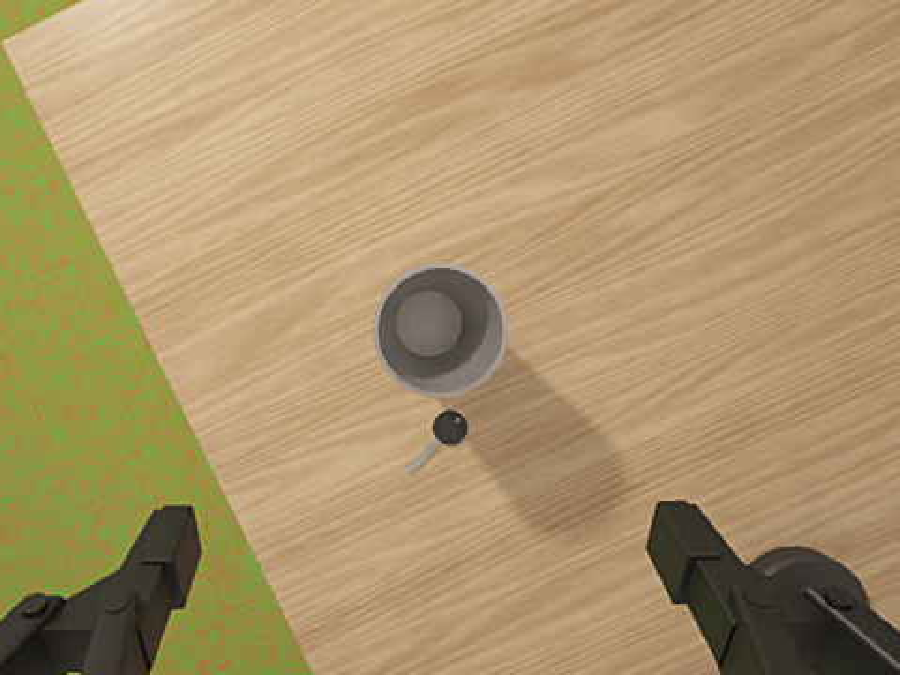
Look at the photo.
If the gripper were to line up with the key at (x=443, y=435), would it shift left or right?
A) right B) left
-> A
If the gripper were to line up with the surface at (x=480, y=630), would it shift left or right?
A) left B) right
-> B
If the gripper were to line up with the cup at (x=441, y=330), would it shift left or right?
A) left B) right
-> B
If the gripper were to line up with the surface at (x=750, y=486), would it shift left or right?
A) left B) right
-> B
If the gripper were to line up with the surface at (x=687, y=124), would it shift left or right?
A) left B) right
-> B
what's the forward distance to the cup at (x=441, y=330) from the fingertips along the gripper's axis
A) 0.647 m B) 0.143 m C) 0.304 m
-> C
